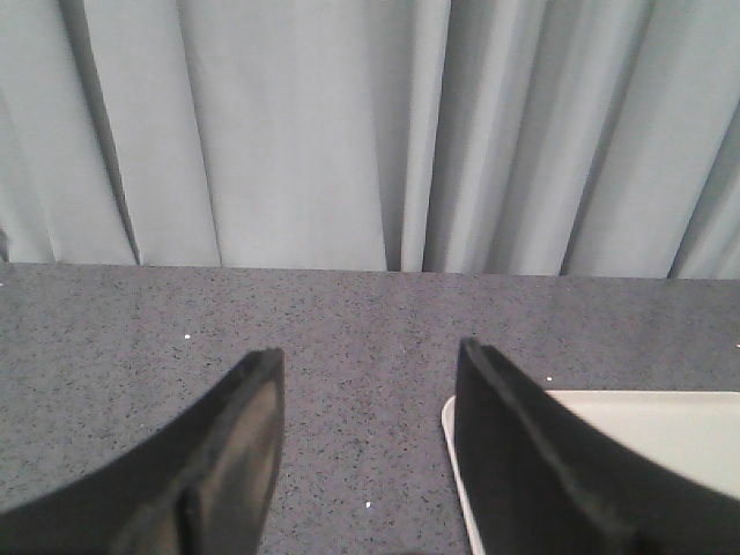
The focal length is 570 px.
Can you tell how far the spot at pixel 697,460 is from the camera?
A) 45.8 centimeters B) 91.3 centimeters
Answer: A
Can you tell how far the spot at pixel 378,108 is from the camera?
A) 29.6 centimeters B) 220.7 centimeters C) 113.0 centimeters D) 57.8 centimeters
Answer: D
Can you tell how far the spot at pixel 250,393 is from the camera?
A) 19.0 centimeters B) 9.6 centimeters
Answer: B
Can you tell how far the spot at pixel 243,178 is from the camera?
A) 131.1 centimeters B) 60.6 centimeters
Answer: B
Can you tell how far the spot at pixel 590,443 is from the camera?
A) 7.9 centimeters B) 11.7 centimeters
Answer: A
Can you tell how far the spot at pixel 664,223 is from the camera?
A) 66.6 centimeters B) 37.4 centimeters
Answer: A
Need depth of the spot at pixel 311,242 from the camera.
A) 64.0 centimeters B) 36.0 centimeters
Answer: A
